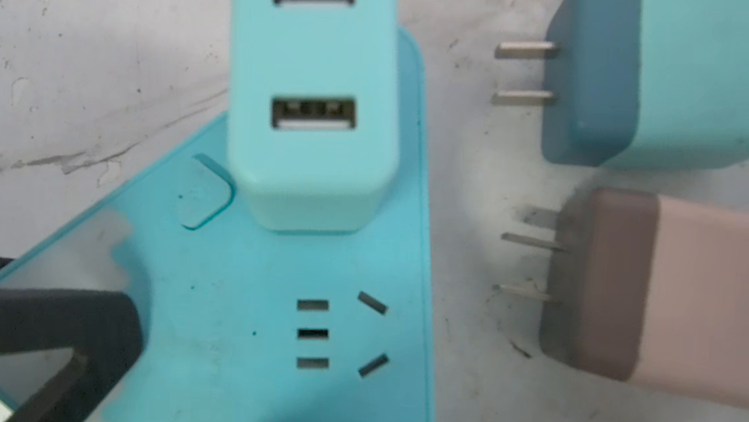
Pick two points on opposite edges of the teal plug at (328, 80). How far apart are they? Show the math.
True span ≈ 2.5 cm
Endpoints: (230, 80), (397, 80)
Span in pixels = 397 - 230 = 167 px
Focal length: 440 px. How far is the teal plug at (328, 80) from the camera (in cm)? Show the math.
Distance from the camera = focal length · true span / span in pixels = 440 · 2.5 / 167 = 6.6 cm
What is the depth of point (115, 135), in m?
0.17
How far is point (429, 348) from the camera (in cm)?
10.4
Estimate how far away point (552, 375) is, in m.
0.12
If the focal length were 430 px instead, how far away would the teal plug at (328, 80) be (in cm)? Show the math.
Distance from the camera = focal length · true span / span in pixels = 430 · 2.5 / 167 = 6.4 cm
